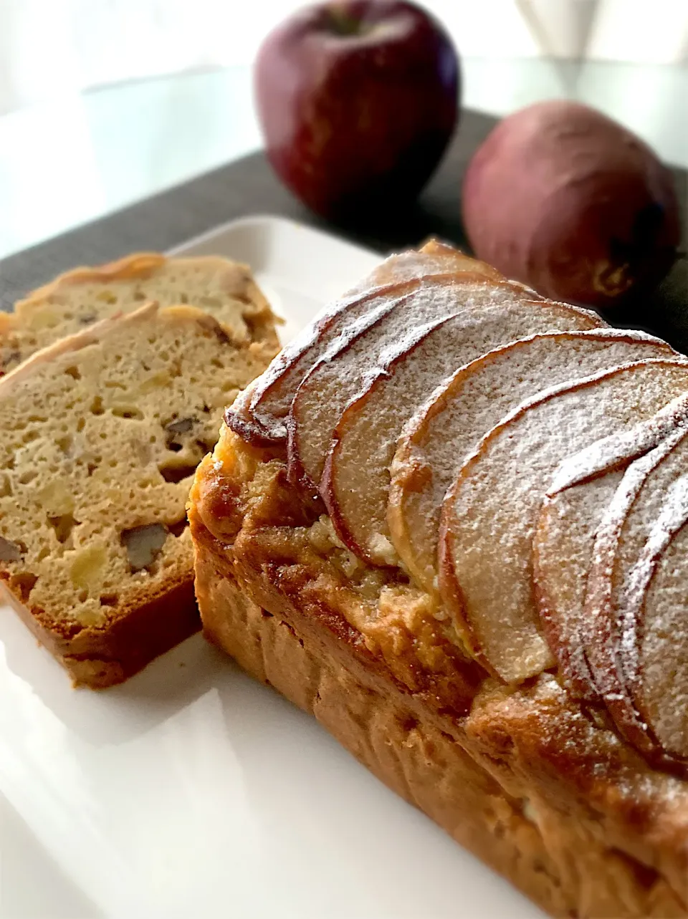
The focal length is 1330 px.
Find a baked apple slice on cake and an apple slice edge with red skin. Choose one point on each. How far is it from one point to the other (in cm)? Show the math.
Baked apple slice on cake: at (337, 321), depth ≈ 27.9 cm
Apple slice edge with red skin: at (405, 403), depth ≈ 26.2 cm
Gap across the image ≈ 2.3 cm
Depth gap = 27.9 − 26.2 = 1.7 cm
Distance = √(gap across the image² + depth gap²) = √(2.3² + 1.7²) = 2.9 cm
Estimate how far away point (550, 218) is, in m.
0.360
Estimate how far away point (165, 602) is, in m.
0.292
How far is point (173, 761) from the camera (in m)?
0.277
